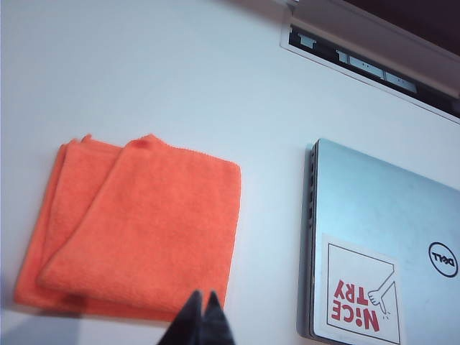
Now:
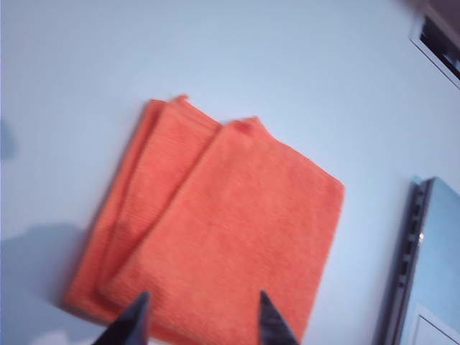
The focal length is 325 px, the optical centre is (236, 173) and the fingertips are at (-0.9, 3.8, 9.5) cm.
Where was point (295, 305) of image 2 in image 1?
[213, 260]
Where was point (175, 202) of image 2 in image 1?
[91, 210]
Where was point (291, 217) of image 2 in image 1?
[196, 198]
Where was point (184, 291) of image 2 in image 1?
[108, 269]
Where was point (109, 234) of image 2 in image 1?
[42, 246]
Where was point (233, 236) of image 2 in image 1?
[147, 224]
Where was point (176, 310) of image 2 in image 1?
[102, 283]
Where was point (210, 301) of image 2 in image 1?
[132, 272]
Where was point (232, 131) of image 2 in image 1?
[132, 149]
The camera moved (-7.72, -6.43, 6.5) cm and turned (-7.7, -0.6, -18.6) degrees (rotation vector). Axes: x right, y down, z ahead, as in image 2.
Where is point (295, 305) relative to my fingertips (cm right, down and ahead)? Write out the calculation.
Match in image 1: (213, 260)
Lens distortion: small
Without the rotation = (213, 260) rotated by (7.7, 0.6, 18.6) degrees = (198, 204)
Disparity in y = 204 − 305 = -101 px
Pixels from centre = 204 − 173 = 31 px
Depth = (focal length × move down − pixels from centre × move ahead) ÷ disparity = (325 × (-6.43) − 31 × 6.5) ÷ (-101) = (-2089.75 − 201.5) ÷ (-101) = -2291.25 ÷ (-101) = 22.7 cm
Right of the camera = (x − centre x) × depth ÷ focal length = (295 − 236) × 22.7 ÷ 325 = 4.1 cm
Down from the camera = (y − centre y) × depth ÷ focal length = (305 − 173) × 22.7 ÷ 325 = 9.2 cm
Offset = (right, down, depth) − fingertips = (4.1, 9.2, 22.7) − (-0.9, 3.8, 9.5) = (5.0, 5.4, 13.2) cm
Between the fingers? no
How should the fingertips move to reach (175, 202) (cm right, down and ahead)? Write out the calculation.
Match in image 1: (91, 210)
Lens distortion: small
Without the rotation = (91, 210) rotated by (7.7, 0.6, 18.6) degrees = (97, 119)
Disparity in y = 119 − 202 = -83 px
Pixels from centre = 119 − 173 = -54 px
Depth = (focal length × move down − pixels from centre × move ahead) ÷ disparity = (325 × (-6.43) − (-54) × 6.5) ÷ (-83) = (-2089.75 − (-351)) ÷ (-83) = -1738.75 ÷ (-83) = 20.9 cm
Right of the camera = (x − centre x) × depth ÷ focal length = (175 − 236) × 20.9 ÷ 325 = -3.9 cm
Down from the camera = (y − centre y) × depth ÷ focal length = (202 − 173) × 20.9 ÷ 325 = 1.9 cm
Offset = (right, down, depth) − fingertips = (-3.9, 1.9, 20.9) − (-0.9, 3.8, 9.5) = (-3.0, -1.9, 11.4) cm
Between the fingers? no
